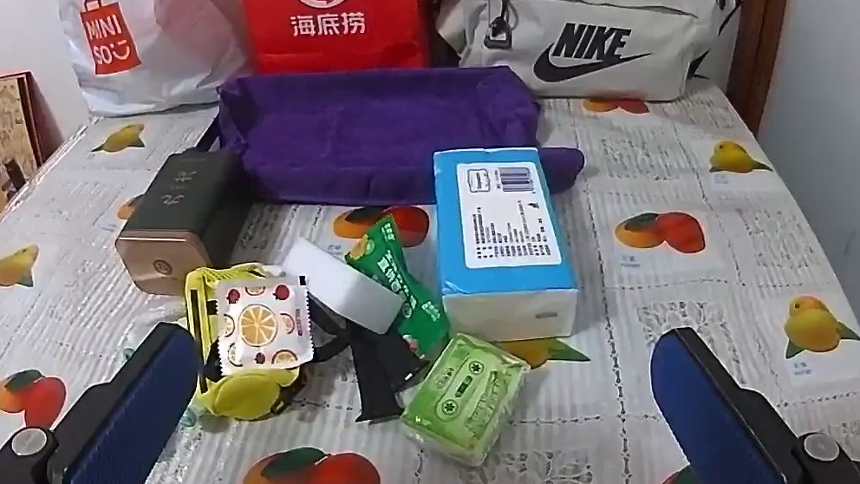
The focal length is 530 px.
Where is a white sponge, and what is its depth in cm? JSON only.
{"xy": [342, 284], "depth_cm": 32.9}
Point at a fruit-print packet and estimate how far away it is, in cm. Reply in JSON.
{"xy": [259, 323], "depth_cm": 32.5}
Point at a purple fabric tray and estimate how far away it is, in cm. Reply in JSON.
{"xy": [372, 131], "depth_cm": 58.6}
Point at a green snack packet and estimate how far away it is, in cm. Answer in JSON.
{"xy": [405, 293], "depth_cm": 37.1}
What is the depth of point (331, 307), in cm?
32.5
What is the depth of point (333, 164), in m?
0.536
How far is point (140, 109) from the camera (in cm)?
65.1
